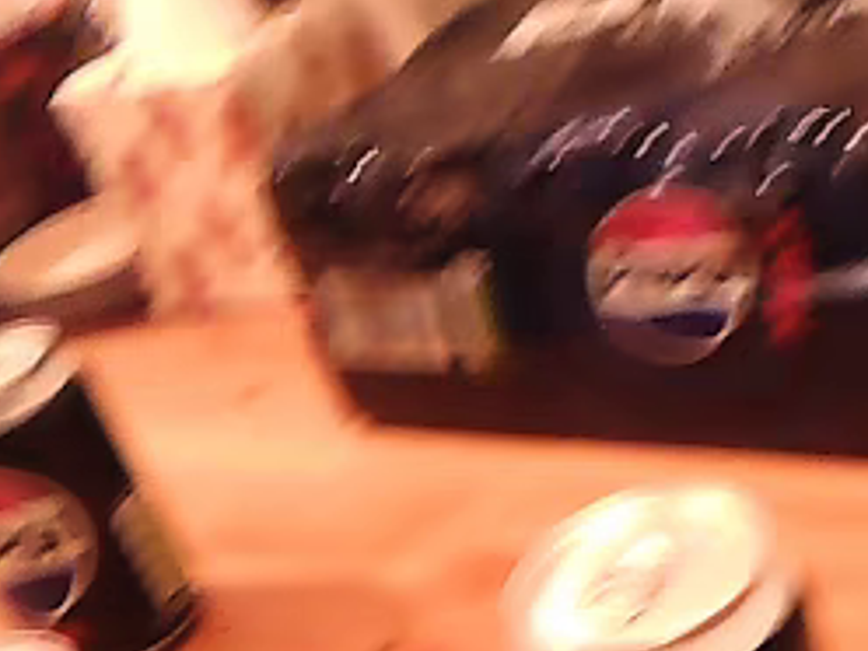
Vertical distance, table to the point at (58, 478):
0.080 m
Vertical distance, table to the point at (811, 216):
0.091 m
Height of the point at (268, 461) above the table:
0.000 m
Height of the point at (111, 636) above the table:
0.018 m
